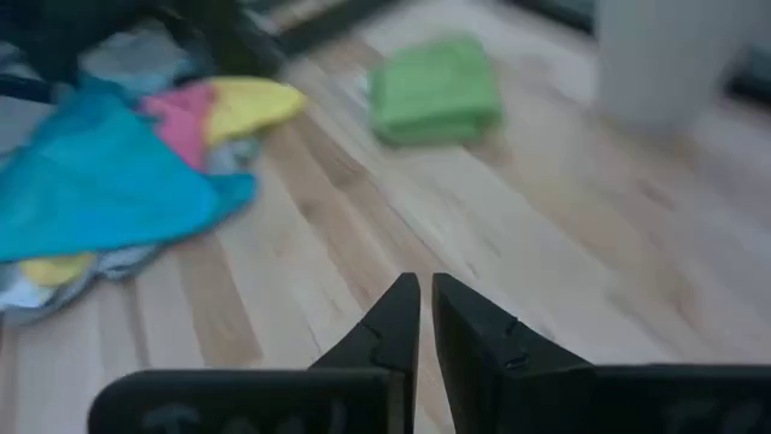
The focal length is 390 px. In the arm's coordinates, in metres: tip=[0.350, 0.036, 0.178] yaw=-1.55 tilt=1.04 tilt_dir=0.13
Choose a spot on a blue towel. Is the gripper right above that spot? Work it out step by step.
Blue towel: pixel (103, 192)
Where the gripper would land: (455, 423)
Error right in the image ≈ -0.347 m
Error up in the image ≈ 0.226 m
Image right, in the arm's axes = (cos(yaw), sin(yaw)) = (cos(-1.55), sin(-1.55)) = (0.021, -1.000)
Image up, in the arm's axes = (-sin(yaw), cos(yaw)) = (1.000, 0.021)
Move = error right × image right + error up × image up = -0.347 × (0.021, -1.000) + 0.226 × (1.000, 0.021) = (0.219, 0.352) m
Goal = tip + move = (0.350, 0.036) + (0.219, 0.352) = (0.569, 0.388) m
Distance to move = √(0.219² + 0.352²) = 0.415 m
Lined up (within 0.02 m)? 0.415 ≥ 0.02, so no
